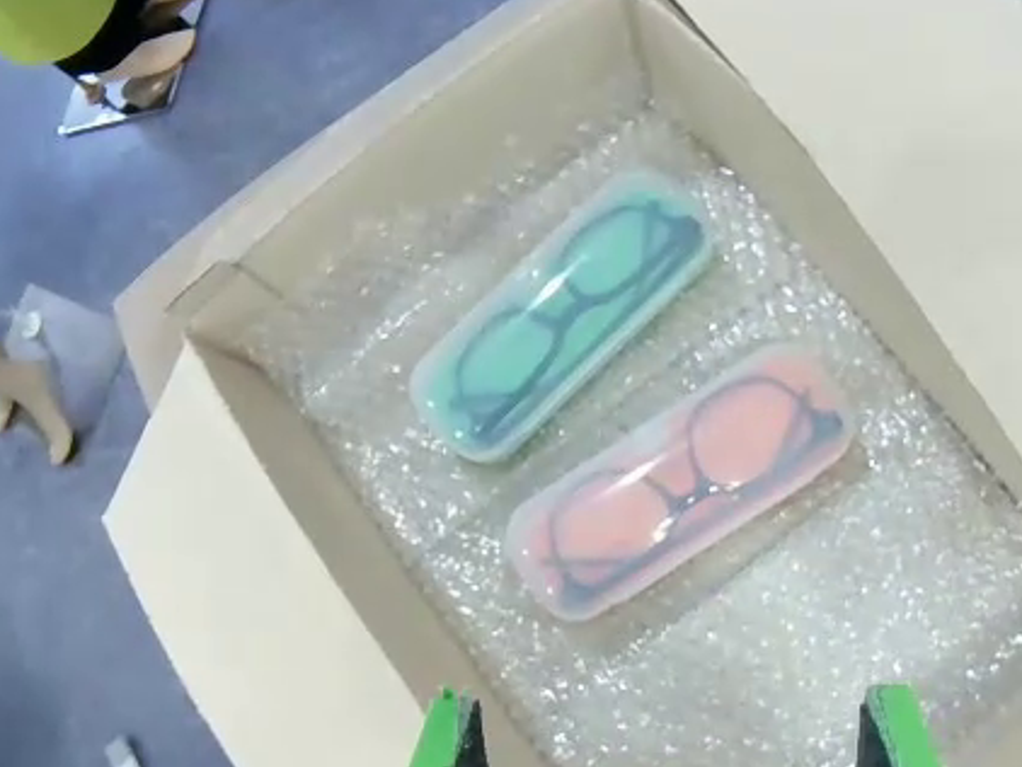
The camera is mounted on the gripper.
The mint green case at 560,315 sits 43.0 centimetres from the camera.
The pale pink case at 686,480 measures 6.6 centimetres across.
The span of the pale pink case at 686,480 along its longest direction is 17.6 centimetres.
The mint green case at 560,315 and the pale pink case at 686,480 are 10.4 centimetres apart.
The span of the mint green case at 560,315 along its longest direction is 17.5 centimetres.
